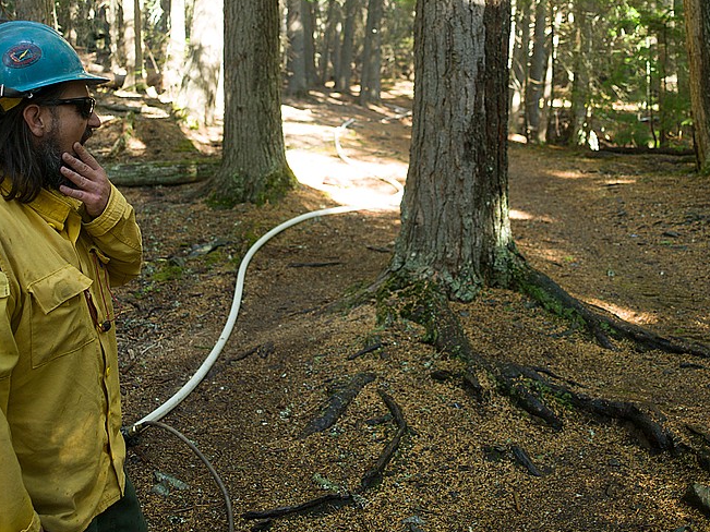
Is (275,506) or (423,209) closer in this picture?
(275,506)

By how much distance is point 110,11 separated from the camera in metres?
27.6

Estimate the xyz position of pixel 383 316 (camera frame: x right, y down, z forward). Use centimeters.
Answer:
(20, 35, 562)

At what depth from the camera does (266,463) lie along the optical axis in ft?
14.3

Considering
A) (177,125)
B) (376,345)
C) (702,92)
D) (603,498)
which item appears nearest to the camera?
(603,498)

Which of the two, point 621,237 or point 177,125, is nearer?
point 621,237

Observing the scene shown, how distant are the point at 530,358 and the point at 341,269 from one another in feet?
10.3

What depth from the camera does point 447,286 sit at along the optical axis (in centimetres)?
577

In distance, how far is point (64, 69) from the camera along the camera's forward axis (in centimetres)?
234

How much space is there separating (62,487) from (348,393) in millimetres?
2703

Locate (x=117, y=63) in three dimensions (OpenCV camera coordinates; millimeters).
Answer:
(-7472, -6406, 26323)

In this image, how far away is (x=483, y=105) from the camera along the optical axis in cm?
563

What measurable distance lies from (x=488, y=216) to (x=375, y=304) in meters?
1.03

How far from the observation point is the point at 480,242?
584cm

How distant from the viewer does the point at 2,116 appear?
233 cm

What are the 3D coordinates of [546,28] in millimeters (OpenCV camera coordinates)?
(5210, -6432, 21649)

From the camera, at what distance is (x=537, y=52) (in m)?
20.3

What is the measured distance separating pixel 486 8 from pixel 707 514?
3565 mm

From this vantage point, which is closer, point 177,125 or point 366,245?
point 366,245

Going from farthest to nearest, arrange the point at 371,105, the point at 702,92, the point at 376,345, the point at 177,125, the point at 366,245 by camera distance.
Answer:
1. the point at 371,105
2. the point at 177,125
3. the point at 702,92
4. the point at 366,245
5. the point at 376,345

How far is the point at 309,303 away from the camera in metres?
6.92

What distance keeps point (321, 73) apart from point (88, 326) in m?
36.0

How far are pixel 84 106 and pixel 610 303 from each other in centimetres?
509
